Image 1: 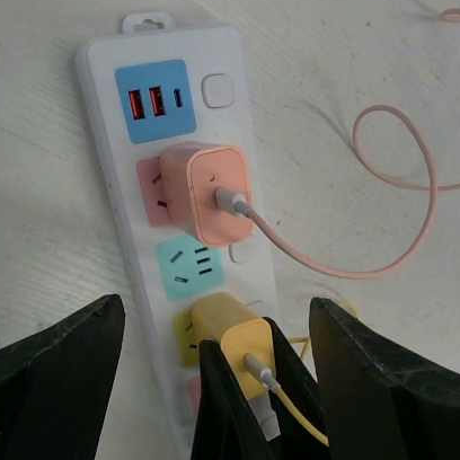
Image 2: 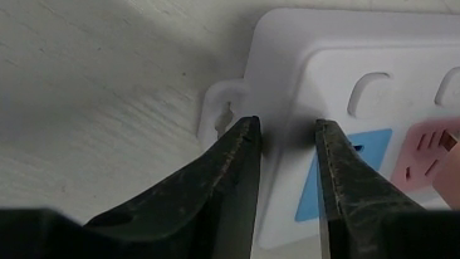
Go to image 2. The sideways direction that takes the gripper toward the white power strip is right.
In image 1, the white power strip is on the left.
